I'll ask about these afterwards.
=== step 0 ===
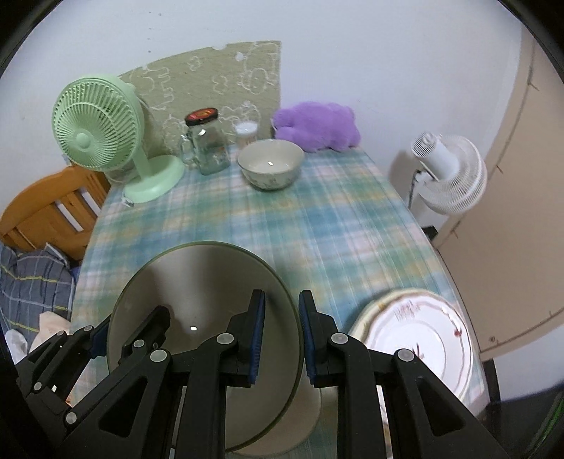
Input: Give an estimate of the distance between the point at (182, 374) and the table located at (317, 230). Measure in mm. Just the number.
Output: 328
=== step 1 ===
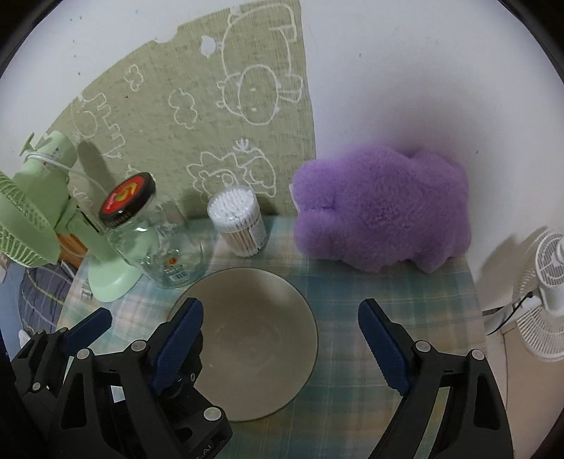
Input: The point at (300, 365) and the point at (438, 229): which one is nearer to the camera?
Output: point at (300, 365)
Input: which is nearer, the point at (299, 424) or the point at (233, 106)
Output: point at (299, 424)
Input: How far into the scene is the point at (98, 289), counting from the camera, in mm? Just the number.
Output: 265
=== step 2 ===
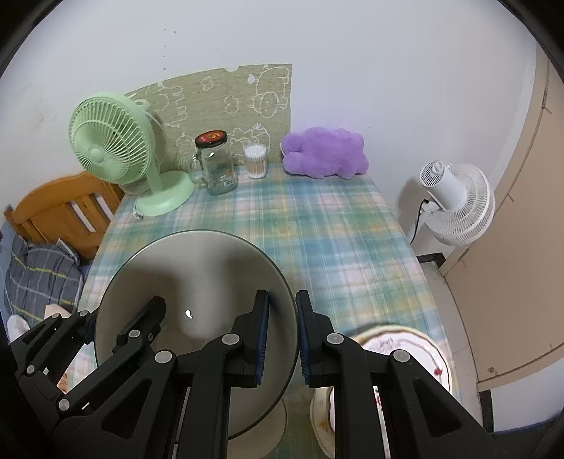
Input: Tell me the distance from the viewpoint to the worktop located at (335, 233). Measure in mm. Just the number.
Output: 419
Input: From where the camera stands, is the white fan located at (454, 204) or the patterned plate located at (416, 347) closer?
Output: patterned plate
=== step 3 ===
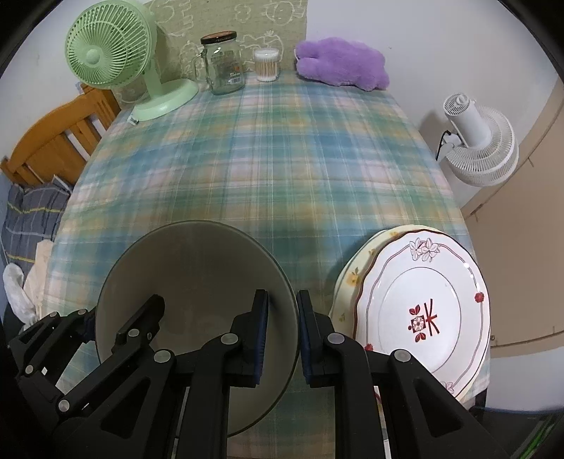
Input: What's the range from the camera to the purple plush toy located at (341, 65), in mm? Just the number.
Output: 349
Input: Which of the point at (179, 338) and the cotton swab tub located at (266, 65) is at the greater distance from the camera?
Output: cotton swab tub located at (266, 65)
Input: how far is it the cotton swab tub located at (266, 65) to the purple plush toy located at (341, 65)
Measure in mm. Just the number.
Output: 167
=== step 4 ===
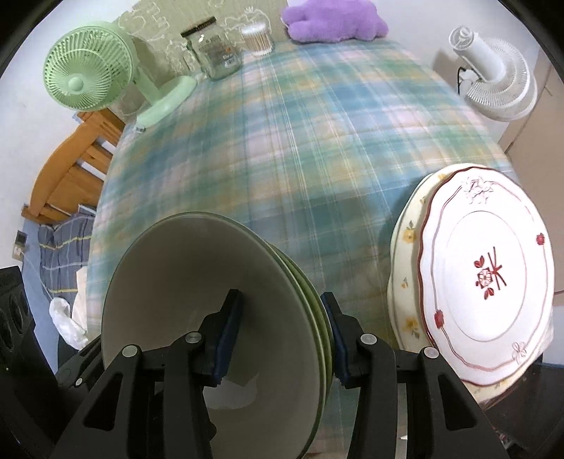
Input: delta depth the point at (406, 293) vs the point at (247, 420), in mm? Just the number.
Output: 31
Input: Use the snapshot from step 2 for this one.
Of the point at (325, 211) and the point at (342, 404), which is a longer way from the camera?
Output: point at (325, 211)
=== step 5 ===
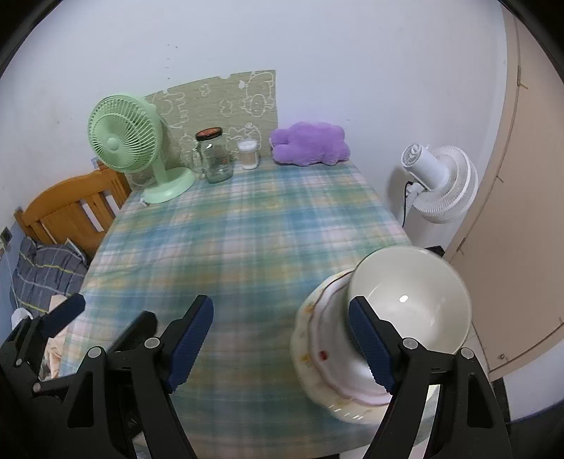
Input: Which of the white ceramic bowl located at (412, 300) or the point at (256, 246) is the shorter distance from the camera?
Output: white ceramic bowl located at (412, 300)
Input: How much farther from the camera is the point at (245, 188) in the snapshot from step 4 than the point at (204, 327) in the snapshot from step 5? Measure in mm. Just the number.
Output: 139
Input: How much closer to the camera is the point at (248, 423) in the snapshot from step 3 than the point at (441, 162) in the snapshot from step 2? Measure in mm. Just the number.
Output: 389
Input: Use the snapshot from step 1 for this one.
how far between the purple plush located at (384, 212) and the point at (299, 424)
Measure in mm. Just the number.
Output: 217
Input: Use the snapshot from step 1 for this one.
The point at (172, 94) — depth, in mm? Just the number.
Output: 188
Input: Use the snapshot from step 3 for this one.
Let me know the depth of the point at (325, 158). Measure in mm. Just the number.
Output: 290
